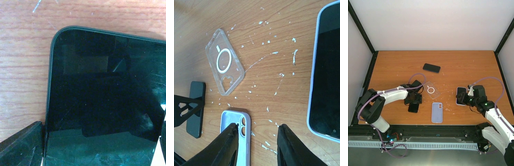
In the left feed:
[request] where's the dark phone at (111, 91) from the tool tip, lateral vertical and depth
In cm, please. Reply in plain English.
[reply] 0.5 cm right, 2.7 cm up and 0.4 cm forward in the gripper frame.
